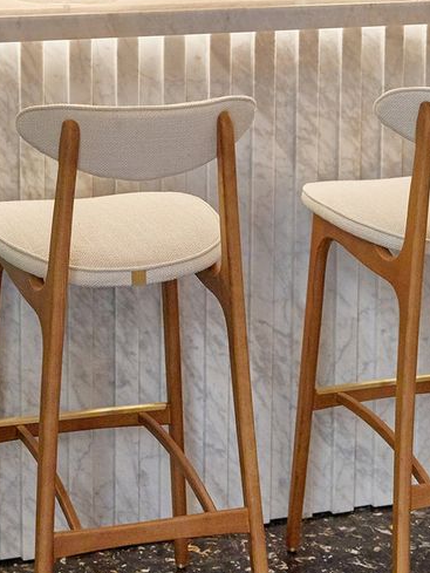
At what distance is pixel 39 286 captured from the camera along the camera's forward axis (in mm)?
2614

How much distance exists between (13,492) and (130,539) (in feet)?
1.88

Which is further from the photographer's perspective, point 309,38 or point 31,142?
point 309,38

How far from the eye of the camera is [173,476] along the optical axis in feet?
10.1

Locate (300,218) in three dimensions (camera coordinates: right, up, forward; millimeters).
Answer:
(175, 139, 3221)

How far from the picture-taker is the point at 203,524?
2673mm

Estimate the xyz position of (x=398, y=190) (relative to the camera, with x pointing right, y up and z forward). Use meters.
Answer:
(0.35, 0.18, 2.98)

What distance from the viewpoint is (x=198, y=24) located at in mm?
2950

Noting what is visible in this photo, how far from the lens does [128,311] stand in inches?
124

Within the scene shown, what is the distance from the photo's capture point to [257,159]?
316 centimetres

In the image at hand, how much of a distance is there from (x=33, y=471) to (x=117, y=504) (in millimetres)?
202

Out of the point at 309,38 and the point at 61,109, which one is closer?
the point at 61,109

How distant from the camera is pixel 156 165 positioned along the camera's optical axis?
2.52 m

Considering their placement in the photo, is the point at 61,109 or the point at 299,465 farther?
the point at 299,465

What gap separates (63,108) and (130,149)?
0.12 m

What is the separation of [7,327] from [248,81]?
67 cm

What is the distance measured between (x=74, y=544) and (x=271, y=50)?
1064mm

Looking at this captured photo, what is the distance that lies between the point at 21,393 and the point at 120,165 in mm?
750

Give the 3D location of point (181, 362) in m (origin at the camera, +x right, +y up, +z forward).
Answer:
(-0.07, -0.15, 3.11)

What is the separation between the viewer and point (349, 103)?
125 inches

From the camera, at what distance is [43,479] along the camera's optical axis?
2580mm
